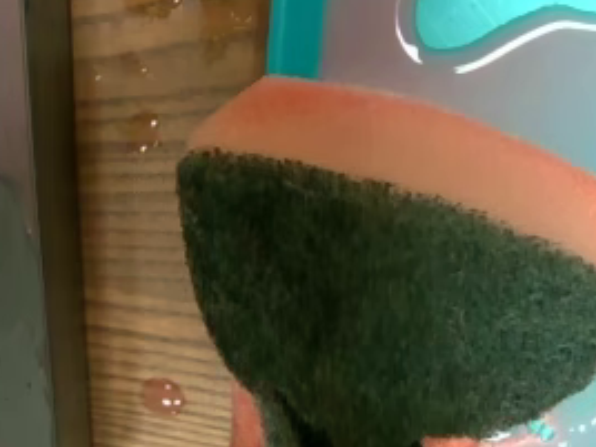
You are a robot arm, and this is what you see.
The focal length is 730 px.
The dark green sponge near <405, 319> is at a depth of 8 centimeters.
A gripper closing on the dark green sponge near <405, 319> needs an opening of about 3 centimeters.
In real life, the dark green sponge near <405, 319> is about 5 centimeters long.
